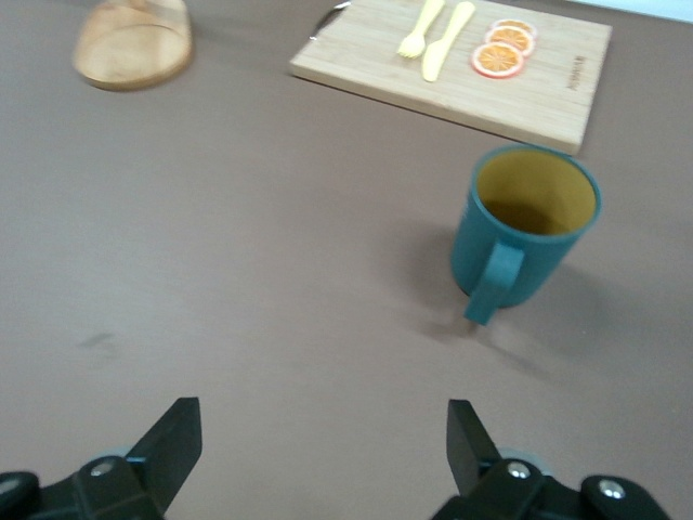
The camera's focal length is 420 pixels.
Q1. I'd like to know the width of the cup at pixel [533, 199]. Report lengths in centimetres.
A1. Close to 7.5 centimetres.

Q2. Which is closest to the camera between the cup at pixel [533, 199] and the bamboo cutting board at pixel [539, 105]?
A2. The closer one is the cup.

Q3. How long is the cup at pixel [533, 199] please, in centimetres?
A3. It's 11.9 centimetres long.

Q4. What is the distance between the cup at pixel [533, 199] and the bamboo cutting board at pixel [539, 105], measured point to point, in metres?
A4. 0.188 metres or so.

